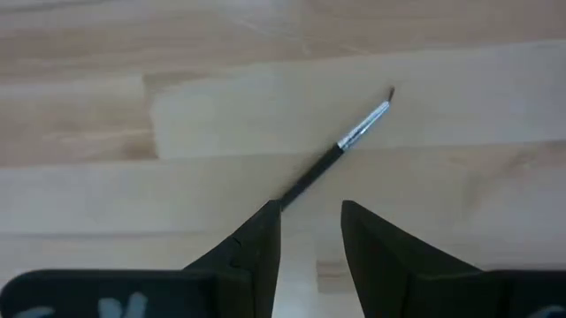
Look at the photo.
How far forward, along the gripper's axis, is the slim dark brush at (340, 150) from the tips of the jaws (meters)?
approx. 0.040 m
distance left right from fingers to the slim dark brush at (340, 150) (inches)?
0.7 in right
